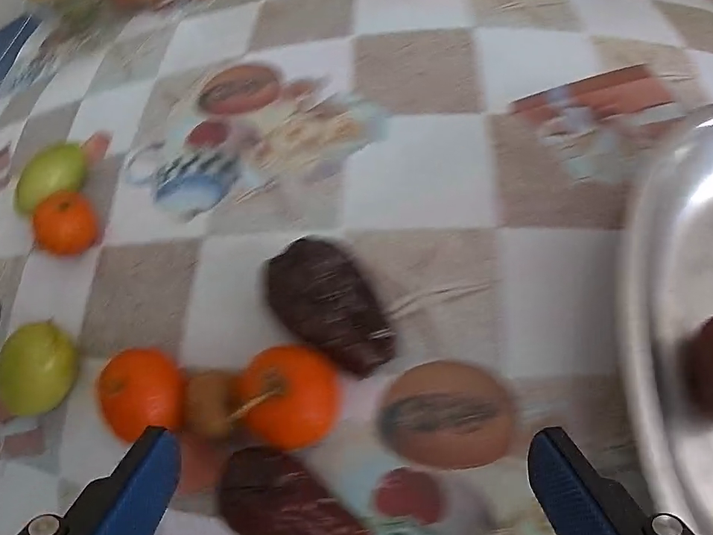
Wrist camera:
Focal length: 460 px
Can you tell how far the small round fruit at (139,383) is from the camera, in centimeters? 15.1 cm, roughly.
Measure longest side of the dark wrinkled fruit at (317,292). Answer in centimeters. Maybe 5.1 cm.
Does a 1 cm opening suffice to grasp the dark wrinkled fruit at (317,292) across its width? No.
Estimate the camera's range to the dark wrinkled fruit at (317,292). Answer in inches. 5.9 in.
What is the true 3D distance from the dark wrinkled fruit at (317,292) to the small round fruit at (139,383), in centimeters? ~7.3 cm
